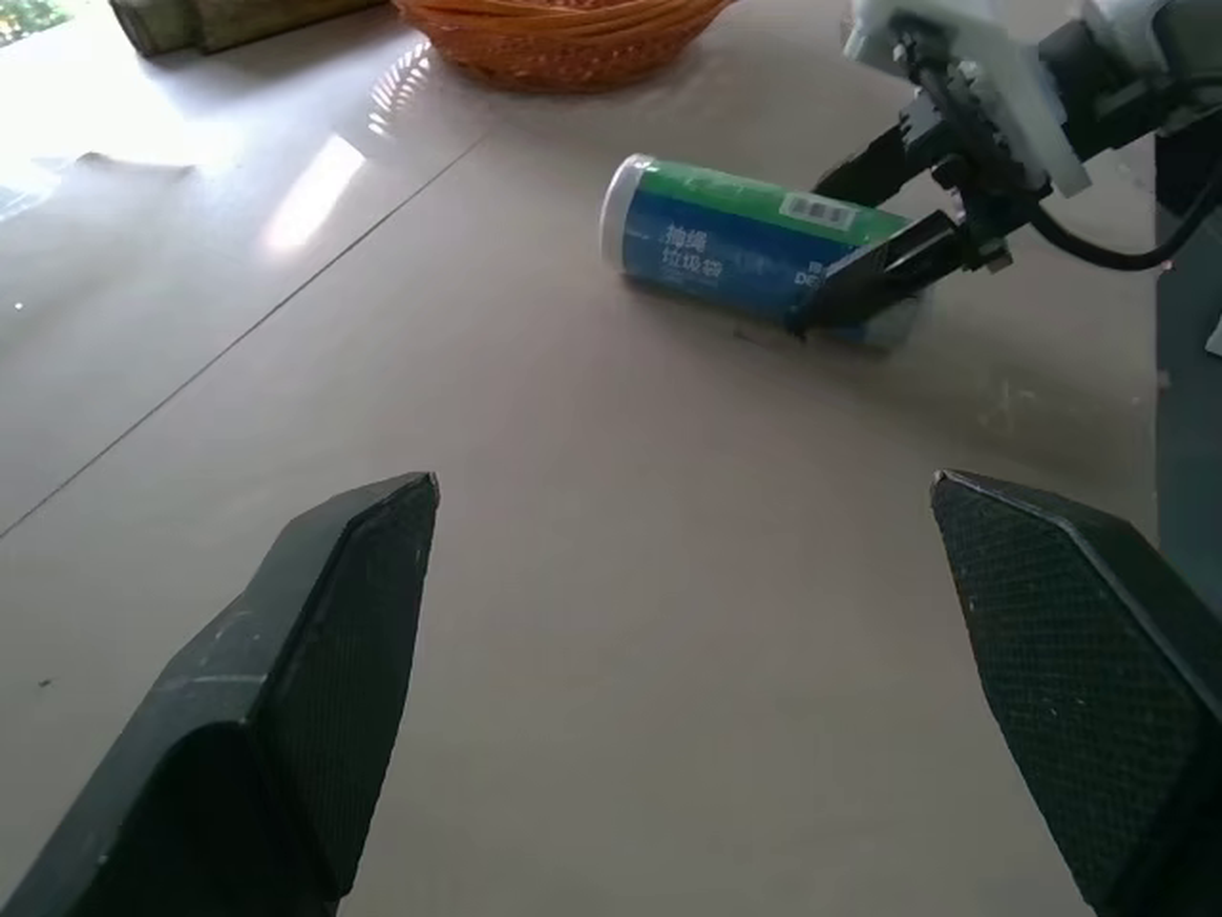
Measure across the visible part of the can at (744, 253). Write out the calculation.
Real span ≈ 5.5 cm
Opposite edges: (732, 306), (762, 181)
Span in pixels = √((762 - 732)² + (306 - 181)²) = 129 px
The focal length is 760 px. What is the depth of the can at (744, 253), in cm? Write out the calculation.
Distance = focal length × real span / span in pixels = 760 × 5.5 / 129 = 32.4 cm
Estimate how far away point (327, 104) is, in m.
0.499
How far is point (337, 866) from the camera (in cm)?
6.7
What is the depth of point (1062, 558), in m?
0.073
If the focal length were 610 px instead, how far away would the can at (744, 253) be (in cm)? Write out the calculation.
Distance = focal length × real span / span in pixels = 610 × 5.5 / 129 = 26.0 cm
